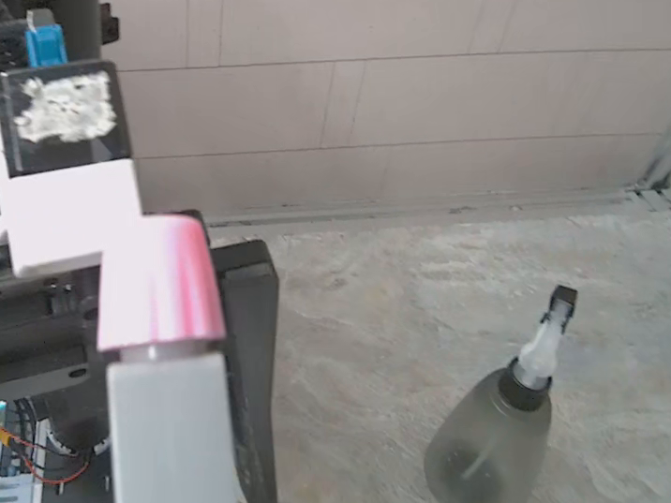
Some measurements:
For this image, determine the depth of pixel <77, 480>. Along the camera's viewing axis, pixel <77, 480> is 54.5 centimetres out.
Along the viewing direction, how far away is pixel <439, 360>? The camera is separated from pixel <439, 360> by 71.4 centimetres.
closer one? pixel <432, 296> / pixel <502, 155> Checking pixel <432, 296> against pixel <502, 155>, the one with less depth is pixel <432, 296>.
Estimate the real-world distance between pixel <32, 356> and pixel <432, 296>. The segment joining pixel <32, 356> and pixel <432, 296> has a length of 58.3 centimetres.
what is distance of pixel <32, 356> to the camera From the viewpoint of this photo, pixel <32, 356> is 22.2 centimetres away.
